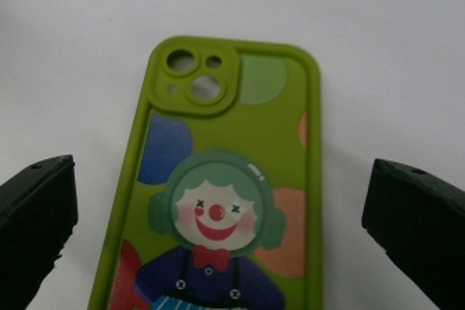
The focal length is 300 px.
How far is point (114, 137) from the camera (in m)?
0.137
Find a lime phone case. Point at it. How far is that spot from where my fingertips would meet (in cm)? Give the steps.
Where the fingertips would meet: pixel (213, 161), depth ≈ 11.2 cm
Lime phone case: pixel (212, 242), depth ≈ 10.6 cm
Ahead = object depth - fingertip depth = 10.6 - 11.2 = -0.6 cm
Right of the fingertips ≈ -0.1 cm
Down from the fingertips ≈ 2.8 cm
Total distance = √(ahead² + right² + down²) = √((-0.6)² + (-0.1)² + 2.8²) = 2.9 cm
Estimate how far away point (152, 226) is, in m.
0.110
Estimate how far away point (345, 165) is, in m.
0.124
